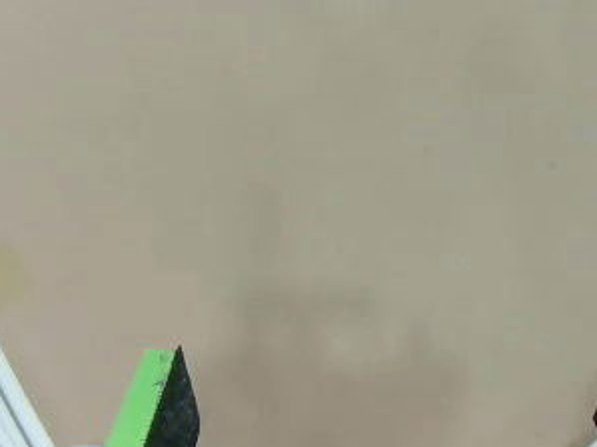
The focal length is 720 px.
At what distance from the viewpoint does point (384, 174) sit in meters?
0.482

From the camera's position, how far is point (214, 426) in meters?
0.457

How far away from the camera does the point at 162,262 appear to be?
47.3 centimetres

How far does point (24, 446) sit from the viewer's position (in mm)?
580

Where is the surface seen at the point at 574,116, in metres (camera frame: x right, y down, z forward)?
(0.196, -0.075, 0.488)

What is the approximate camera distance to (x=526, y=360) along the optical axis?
0.462 m

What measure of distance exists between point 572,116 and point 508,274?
12.5 cm

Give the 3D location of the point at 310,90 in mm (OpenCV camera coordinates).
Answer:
(7, -90, 491)

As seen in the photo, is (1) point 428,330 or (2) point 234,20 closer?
(1) point 428,330

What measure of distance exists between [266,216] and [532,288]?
183 mm

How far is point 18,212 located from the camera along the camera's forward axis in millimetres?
479

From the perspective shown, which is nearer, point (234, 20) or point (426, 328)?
point (426, 328)

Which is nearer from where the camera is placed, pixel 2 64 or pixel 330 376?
pixel 330 376

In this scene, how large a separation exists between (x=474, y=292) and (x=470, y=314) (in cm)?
1.5

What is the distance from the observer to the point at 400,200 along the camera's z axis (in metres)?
0.480

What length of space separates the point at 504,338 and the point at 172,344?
0.711 ft

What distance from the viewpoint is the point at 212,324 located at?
0.467 metres

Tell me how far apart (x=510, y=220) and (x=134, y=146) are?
25.9 centimetres

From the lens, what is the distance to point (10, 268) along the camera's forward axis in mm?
473

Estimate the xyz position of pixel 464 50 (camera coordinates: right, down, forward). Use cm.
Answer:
(11.6, -12.2, 49.6)

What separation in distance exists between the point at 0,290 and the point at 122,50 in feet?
0.610
